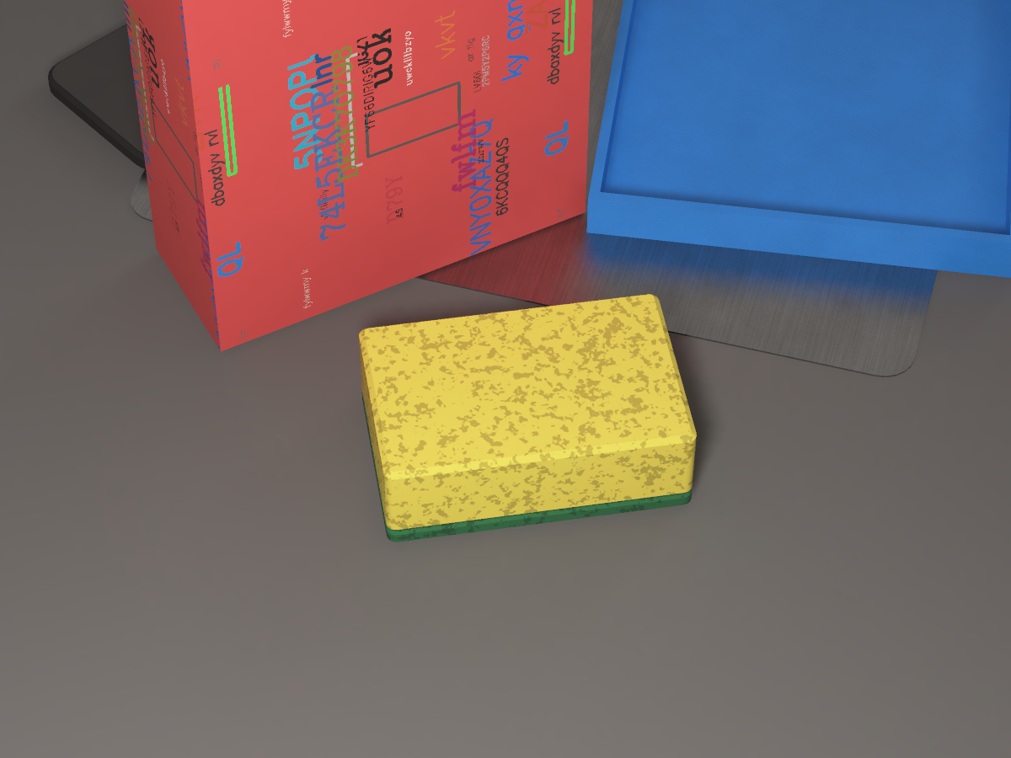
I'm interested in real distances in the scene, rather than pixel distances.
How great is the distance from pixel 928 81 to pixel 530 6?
0.22 meters

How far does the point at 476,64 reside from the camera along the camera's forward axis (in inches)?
39.14

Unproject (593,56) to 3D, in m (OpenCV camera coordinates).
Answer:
(0.037, -0.134, 1.145)

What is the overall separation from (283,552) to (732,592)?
6.25 inches

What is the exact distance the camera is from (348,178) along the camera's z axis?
1.00 meters

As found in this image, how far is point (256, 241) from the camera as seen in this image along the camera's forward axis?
1.00 meters

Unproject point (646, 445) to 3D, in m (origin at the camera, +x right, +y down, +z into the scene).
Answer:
(0.049, 0.023, 0.959)

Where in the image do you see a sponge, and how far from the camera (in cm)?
(526, 417), 96.5 cm

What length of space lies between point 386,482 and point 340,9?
0.16 metres

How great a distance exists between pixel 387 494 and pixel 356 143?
0.13m

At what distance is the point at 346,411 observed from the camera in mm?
1017

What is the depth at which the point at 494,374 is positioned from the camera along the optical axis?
0.98 meters

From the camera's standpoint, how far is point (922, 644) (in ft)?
3.11

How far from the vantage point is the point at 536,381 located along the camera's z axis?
976 millimetres

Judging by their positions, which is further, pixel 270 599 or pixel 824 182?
pixel 824 182

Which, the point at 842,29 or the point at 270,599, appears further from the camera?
the point at 842,29

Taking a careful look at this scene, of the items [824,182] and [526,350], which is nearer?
[526,350]

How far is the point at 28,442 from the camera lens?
1.01 metres
